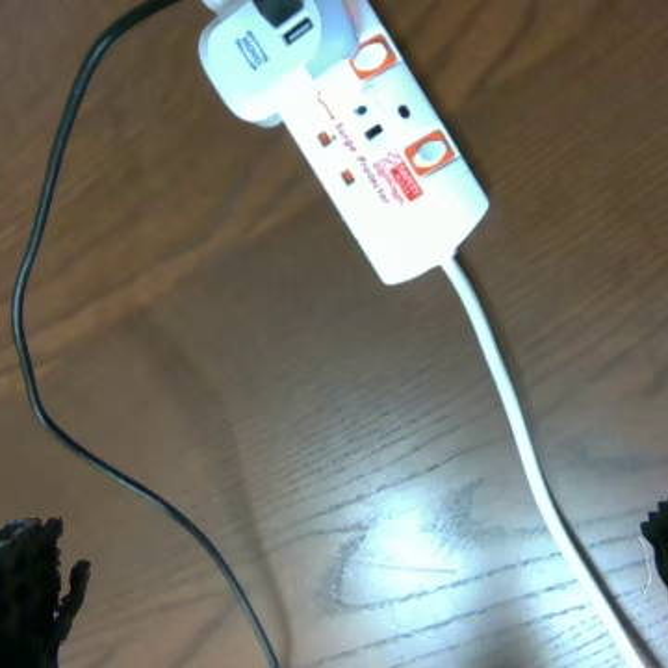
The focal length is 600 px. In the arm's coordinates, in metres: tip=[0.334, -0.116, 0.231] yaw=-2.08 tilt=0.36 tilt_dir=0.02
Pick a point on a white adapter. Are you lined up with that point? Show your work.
White adapter: at (307, 65)
Where the gripper would land: (420, 344)
Error right in the image: about -0.048 m
Error up in the image: about 0.130 m
Image right, in the arm's axes = (cos(yaw), sin(yaw)) = (cos(-2.08), sin(-2.08)) = (-0.487, -0.873)
Image up, in the arm's axes = (-sin(yaw), cos(yaw)) = (0.873, -0.487)
Move = error right * image right + error up * image up = -0.048 * (-0.487, -0.873) + 0.130 * (0.873, -0.487) = (0.137, -0.021) m
New position = tip + move = (0.334, -0.116) + (0.137, -0.021) = (0.471, -0.137) m
Length of the move = sqrt(0.137^2 + (-0.021)^2) = 0.139 m
Lined up (within 0.02 m)? 0.139 >= 0.02, so no
